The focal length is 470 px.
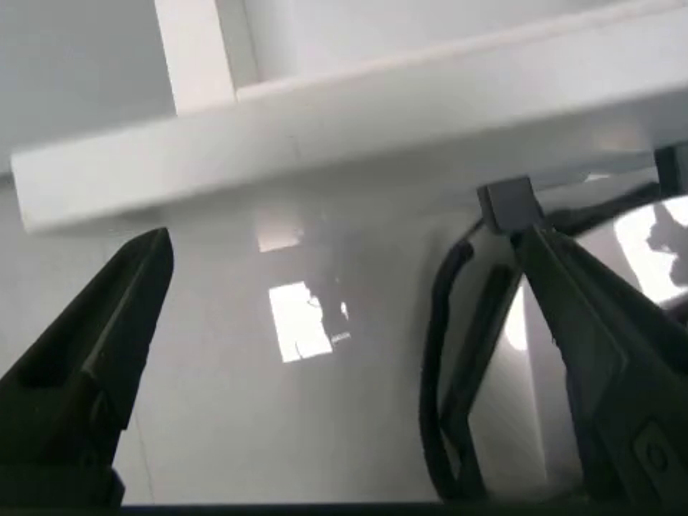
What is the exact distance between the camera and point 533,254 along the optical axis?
12.2 centimetres

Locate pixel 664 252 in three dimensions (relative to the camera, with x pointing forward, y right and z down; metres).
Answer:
(0.434, 0.287, -0.004)

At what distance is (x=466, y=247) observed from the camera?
0.52 metres

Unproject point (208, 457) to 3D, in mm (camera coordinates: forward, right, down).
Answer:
(609, -182, 268)

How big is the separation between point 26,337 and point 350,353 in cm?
44.3

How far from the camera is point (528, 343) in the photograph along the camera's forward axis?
1.312 ft

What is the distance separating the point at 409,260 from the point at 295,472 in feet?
1.12

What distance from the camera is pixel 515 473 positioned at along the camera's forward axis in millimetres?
403

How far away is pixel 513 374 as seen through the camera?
0.40 meters

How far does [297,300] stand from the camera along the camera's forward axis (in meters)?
0.66

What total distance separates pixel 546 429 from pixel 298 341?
353 millimetres

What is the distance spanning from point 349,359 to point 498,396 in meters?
0.30

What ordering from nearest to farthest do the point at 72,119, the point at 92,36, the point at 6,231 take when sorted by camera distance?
the point at 92,36, the point at 72,119, the point at 6,231

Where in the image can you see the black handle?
[602,179]

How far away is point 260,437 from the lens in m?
0.63

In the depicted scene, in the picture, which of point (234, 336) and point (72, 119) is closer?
point (72, 119)

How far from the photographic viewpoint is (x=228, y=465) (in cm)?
60.9

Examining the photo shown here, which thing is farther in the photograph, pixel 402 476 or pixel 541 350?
pixel 402 476
